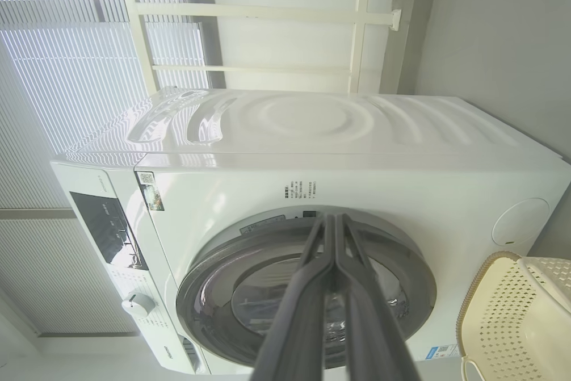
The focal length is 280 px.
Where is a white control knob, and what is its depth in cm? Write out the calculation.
Position in the image: (137, 304)
Endpoints: (128, 295), (148, 313)
Apparent size = √((148 - 128)² + (313 - 295)²) = 27 px
Physical size ≈ 5.7 cm
Distance from the camera = focal length · physical size / apparent size = 280 · 5.7 / 27 = 59.1 cm
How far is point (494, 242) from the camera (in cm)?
53.0
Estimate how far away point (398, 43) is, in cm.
114.0
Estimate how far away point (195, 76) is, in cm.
127.0
